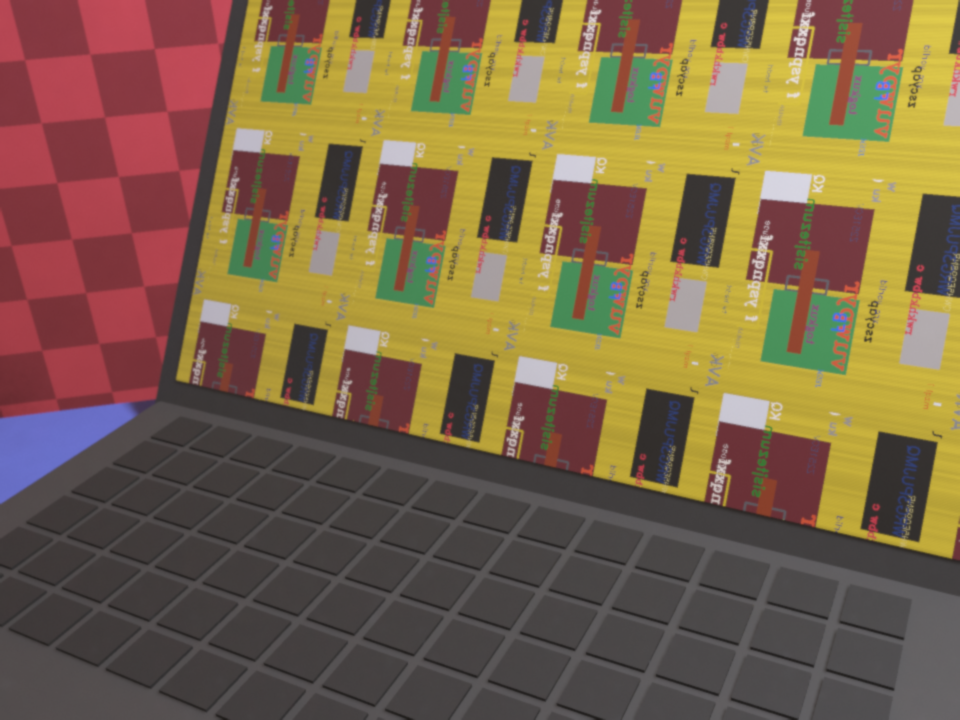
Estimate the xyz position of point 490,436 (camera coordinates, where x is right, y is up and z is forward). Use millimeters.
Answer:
(4, -26, 333)

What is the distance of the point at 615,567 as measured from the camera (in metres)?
0.289

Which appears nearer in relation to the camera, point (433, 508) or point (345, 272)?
point (433, 508)

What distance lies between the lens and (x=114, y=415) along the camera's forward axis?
413 mm

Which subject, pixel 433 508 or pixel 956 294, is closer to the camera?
pixel 956 294

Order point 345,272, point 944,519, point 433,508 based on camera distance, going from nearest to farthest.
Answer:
point 944,519
point 433,508
point 345,272

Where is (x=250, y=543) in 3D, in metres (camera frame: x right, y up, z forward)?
(-0.071, -0.057, 0.308)

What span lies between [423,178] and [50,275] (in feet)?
1.181

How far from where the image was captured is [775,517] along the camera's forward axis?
291 mm

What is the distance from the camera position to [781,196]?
29.9 centimetres

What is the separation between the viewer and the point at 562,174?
33.0 cm

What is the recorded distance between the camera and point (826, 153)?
29.4 cm

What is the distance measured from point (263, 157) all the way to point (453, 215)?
3.48 inches

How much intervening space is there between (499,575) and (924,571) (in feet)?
0.388

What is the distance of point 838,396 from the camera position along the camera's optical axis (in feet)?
0.940

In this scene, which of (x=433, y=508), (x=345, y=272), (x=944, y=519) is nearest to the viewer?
(x=944, y=519)

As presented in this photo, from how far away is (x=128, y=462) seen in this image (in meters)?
0.354

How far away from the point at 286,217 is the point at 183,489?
109 mm

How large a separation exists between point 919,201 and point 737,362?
0.224 ft

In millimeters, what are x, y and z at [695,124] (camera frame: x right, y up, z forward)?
(68, 74, 312)

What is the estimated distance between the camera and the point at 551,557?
0.293 meters

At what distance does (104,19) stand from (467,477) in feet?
1.246

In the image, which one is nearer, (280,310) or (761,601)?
(761,601)
